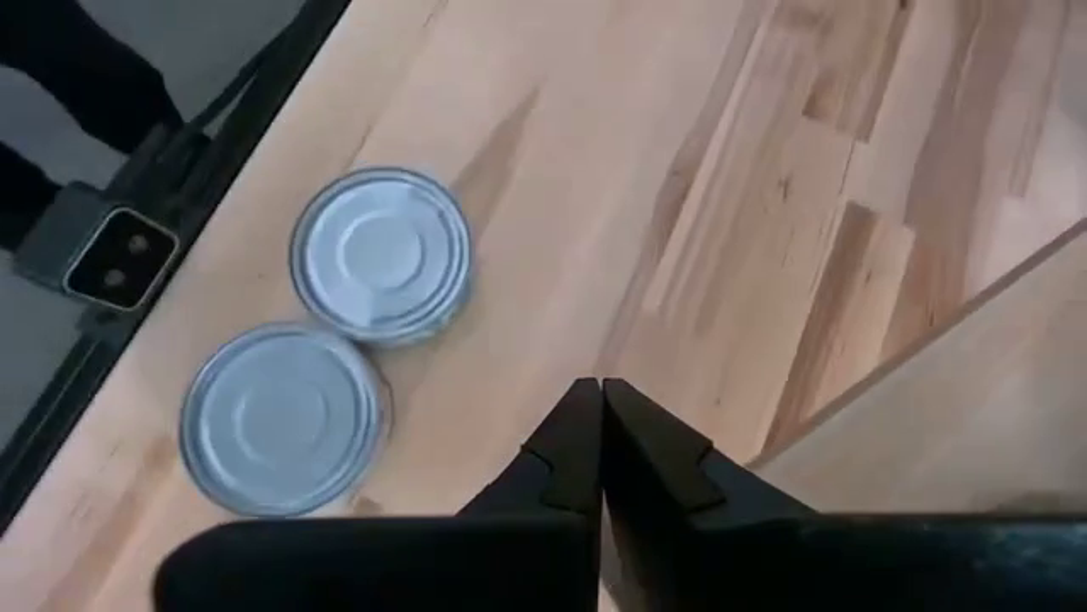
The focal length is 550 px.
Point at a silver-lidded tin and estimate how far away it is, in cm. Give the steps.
Pixel: (379, 240)
Endpoints: (291, 256), (471, 256)
Apparent size = 471 - 291 = 180 px
Actual size: about 8.5 cm
Distance = focal length * actual size / apparent size = 550 * 8.5 / 180 = 26.0 cm
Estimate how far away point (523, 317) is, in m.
0.295
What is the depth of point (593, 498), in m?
0.062
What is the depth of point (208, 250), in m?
0.289
